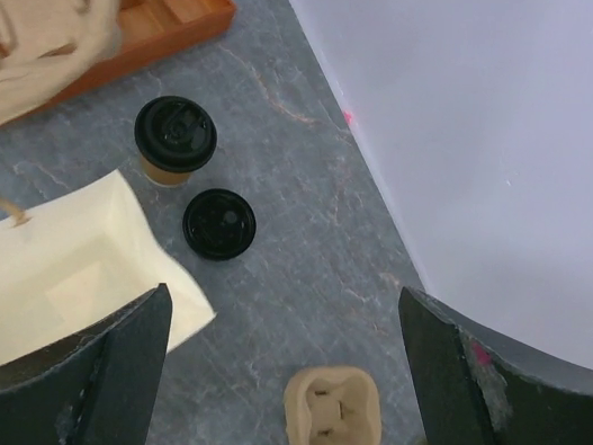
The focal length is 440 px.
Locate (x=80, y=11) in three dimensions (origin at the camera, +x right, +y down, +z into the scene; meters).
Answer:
(-0.084, -0.082, 0.171)

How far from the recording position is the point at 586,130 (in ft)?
1.451

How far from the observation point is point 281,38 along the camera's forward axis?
704mm

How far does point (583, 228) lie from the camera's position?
472 millimetres

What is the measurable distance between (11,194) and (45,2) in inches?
15.18

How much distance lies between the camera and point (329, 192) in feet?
2.160

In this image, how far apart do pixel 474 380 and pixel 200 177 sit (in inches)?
20.70

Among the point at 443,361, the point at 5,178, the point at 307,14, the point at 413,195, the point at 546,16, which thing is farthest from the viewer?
the point at 307,14

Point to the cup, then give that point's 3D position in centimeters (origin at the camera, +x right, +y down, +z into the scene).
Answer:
(174, 136), at (-13.0, -9.1, 47.3)

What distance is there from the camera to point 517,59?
479mm

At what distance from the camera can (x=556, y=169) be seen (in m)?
0.478

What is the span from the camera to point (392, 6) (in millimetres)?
589

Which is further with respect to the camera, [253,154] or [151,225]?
[253,154]

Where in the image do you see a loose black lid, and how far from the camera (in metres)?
(219, 224), 0.559 metres

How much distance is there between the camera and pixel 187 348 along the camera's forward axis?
515mm

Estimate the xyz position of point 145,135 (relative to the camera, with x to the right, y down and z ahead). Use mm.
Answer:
(-159, -91, 464)

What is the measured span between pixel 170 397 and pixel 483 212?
44.7 centimetres

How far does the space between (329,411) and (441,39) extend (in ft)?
1.550

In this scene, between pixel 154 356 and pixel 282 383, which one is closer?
pixel 154 356
